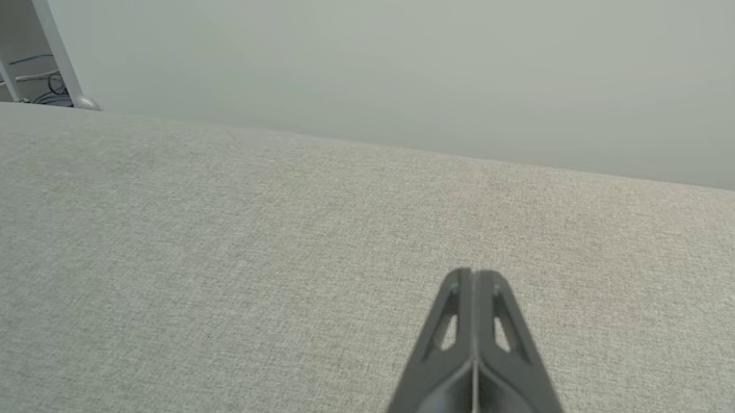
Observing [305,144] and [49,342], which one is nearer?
[49,342]

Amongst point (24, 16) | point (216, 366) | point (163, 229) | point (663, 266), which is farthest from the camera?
point (24, 16)

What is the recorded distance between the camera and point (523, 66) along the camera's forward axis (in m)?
0.612

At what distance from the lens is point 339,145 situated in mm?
486

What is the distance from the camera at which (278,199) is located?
38.9 cm

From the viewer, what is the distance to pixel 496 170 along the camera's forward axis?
43.9 cm

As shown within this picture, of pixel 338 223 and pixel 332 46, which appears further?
pixel 332 46

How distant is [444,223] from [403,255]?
0.047 m

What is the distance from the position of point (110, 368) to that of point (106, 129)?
0.303m

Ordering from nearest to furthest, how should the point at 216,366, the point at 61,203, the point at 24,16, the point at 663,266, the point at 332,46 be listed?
the point at 216,366
the point at 663,266
the point at 61,203
the point at 332,46
the point at 24,16

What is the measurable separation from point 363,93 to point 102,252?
0.435m

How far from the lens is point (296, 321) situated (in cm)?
28.8

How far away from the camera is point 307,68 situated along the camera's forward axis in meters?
0.717

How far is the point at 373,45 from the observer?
0.664m

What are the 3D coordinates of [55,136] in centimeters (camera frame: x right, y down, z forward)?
(-26.9, -6.0, 49.6)

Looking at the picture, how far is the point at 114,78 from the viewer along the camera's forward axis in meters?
0.836

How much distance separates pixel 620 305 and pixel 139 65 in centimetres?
75.1

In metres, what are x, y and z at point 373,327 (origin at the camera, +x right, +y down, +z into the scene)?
(0.004, 0.066, 0.280)

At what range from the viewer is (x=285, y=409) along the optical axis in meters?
0.244

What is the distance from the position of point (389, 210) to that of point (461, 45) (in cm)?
33.5

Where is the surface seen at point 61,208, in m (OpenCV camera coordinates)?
(-0.208, 0.002, 0.389)

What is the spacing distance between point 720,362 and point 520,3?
45.7 cm
